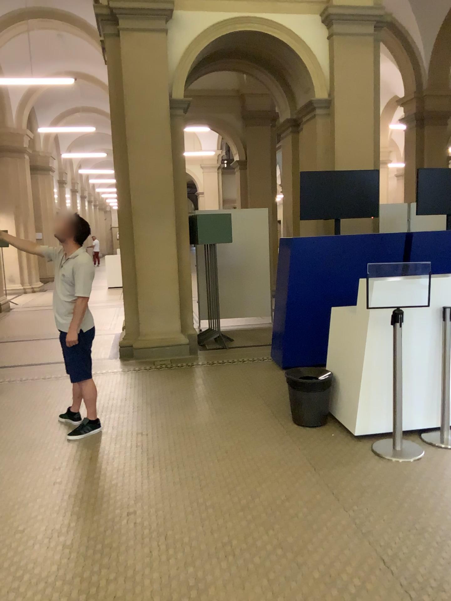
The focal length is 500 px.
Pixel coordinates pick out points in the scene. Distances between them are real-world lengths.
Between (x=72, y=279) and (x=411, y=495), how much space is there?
2712mm

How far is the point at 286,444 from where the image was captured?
358 cm

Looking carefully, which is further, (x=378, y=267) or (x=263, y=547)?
(x=378, y=267)

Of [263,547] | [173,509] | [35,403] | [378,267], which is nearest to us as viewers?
[263,547]

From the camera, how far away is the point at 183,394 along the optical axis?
4.78 m

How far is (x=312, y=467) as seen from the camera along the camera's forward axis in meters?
3.21

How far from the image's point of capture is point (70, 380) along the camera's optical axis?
3.87 m

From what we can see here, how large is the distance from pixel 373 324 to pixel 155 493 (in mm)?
1832

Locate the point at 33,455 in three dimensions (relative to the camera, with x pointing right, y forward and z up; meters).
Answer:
(-1.38, 3.55, -1.12)

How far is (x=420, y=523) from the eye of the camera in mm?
2566

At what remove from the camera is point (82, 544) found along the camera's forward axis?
2498mm

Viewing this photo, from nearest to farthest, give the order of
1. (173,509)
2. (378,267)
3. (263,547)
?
1. (263,547)
2. (173,509)
3. (378,267)

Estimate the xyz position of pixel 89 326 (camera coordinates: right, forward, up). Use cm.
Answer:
(-107, 388, -22)

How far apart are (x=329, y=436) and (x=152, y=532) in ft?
5.28

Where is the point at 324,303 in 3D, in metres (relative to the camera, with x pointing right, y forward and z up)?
(0.80, 4.08, -0.03)

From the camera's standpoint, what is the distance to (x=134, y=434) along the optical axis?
3855mm

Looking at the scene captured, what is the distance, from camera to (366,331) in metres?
3.48

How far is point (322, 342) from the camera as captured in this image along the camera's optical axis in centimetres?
416

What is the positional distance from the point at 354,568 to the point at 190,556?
0.76 metres

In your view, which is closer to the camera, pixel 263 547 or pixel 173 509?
pixel 263 547

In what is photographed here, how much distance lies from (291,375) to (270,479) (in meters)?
1.18

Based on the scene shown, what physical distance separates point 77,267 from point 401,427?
2702 mm
